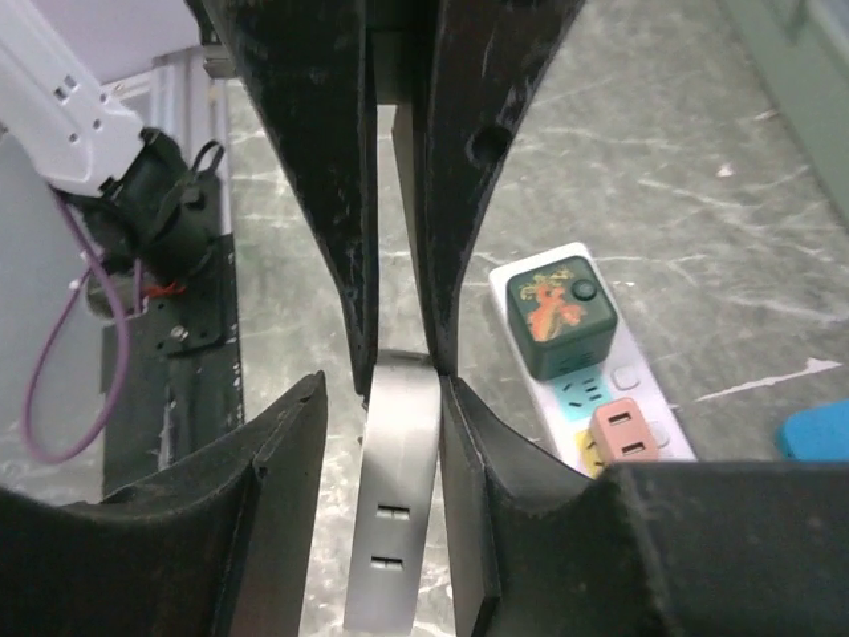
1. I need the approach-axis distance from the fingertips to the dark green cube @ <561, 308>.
151 mm
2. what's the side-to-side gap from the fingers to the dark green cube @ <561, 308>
Right by 101 mm
